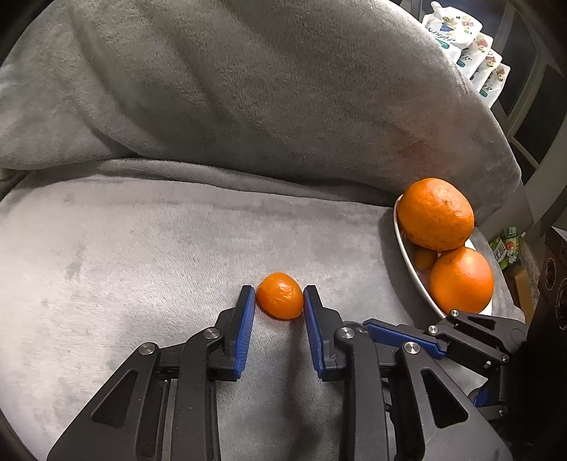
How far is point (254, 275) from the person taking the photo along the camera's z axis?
136 millimetres

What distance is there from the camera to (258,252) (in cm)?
14.7

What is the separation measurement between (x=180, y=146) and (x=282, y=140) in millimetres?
81

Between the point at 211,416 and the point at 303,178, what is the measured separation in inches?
7.51

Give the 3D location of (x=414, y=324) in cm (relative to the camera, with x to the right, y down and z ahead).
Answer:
(11.5, 7.5, 14.8)

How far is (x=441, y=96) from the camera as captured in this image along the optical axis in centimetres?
11.8

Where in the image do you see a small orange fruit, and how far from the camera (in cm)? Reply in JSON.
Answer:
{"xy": [279, 295], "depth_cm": 11.6}

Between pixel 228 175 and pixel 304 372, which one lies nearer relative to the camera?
pixel 304 372

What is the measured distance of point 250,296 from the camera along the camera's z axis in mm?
112

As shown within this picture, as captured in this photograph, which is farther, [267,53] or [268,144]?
[268,144]

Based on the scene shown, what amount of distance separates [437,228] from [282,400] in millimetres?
158

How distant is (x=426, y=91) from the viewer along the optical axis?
0.115 meters

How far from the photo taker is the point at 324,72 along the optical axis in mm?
109

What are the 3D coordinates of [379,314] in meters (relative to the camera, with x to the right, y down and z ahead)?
(0.076, 0.059, 0.145)

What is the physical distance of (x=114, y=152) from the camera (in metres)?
0.134

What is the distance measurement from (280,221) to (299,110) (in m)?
0.085

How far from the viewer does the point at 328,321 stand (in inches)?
3.46

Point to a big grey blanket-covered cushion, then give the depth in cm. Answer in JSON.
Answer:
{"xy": [266, 89], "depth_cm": 11.6}

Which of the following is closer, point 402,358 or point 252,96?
point 402,358
